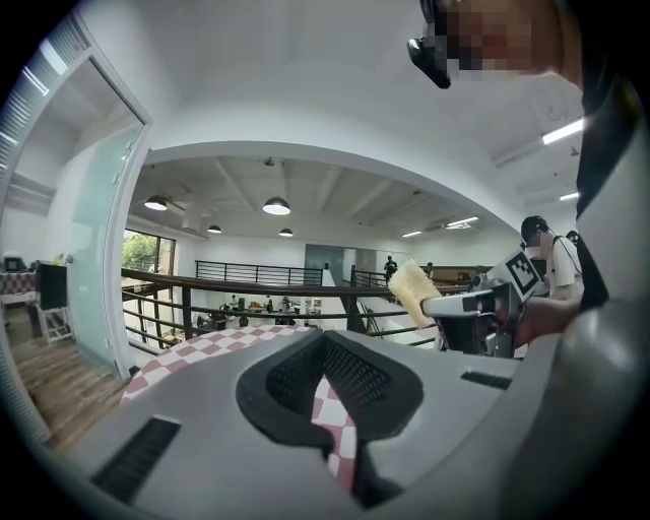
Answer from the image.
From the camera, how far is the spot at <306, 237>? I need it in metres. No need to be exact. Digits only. 6.9
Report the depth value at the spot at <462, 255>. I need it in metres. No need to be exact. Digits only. 4.8
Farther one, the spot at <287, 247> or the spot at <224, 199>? spot at <287, 247>
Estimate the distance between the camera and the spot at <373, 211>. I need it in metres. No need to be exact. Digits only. 5.9
